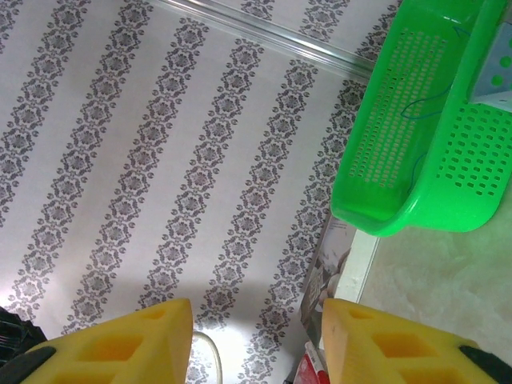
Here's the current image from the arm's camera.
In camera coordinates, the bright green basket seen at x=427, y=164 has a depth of 25 cm.
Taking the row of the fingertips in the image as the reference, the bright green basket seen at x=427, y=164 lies above it.
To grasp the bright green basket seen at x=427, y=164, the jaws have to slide right.
